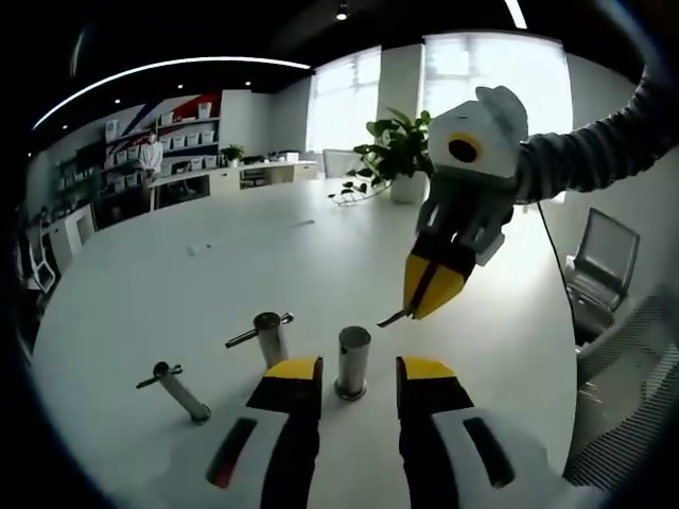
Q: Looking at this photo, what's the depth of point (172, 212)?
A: The distance from the camera to point (172, 212) is 59.6 centimetres.
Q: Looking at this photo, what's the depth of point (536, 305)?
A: The distance from the camera to point (536, 305) is 26.5 centimetres.
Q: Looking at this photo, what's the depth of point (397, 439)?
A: The distance from the camera to point (397, 439) is 11.9 centimetres.
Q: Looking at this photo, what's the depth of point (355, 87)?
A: The distance from the camera to point (355, 87) is 278.9 centimetres.
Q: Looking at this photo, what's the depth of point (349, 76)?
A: The distance from the camera to point (349, 76) is 278.9 centimetres.
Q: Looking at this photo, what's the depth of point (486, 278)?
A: The distance from the camera to point (486, 278) is 33.6 centimetres.
